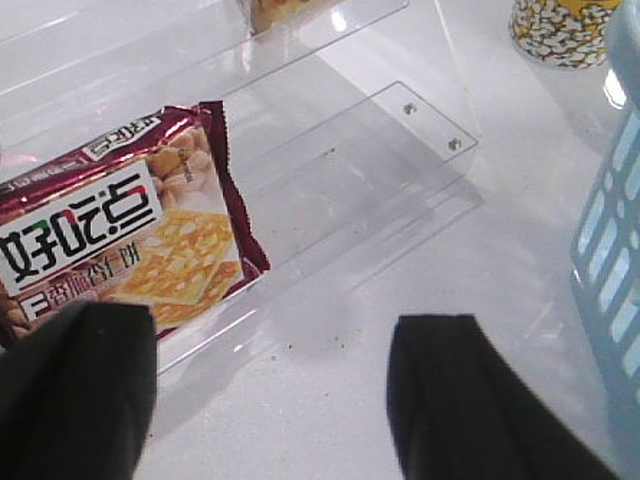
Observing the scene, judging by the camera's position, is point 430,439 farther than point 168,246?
No

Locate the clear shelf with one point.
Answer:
(397,125)

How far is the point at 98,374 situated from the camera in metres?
0.10

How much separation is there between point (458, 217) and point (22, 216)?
0.28 m

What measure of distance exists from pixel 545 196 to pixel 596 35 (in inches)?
5.73

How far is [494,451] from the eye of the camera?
0.09 meters

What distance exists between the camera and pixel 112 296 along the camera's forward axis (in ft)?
1.14

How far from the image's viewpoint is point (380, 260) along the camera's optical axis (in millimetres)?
452

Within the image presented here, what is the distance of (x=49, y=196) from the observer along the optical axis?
0.31m

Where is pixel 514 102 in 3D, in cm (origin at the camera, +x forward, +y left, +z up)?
(54.7, -14.9, 10.6)

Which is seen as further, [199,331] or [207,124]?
[199,331]

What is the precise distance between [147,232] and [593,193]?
24.6cm

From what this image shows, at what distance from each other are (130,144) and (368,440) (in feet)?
0.65

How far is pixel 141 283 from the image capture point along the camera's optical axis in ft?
1.17

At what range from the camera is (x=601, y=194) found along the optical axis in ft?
1.28

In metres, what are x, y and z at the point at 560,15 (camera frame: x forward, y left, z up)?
(0.535, -0.181, 0.170)

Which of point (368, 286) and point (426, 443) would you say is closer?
point (426, 443)

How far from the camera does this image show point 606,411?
402 millimetres
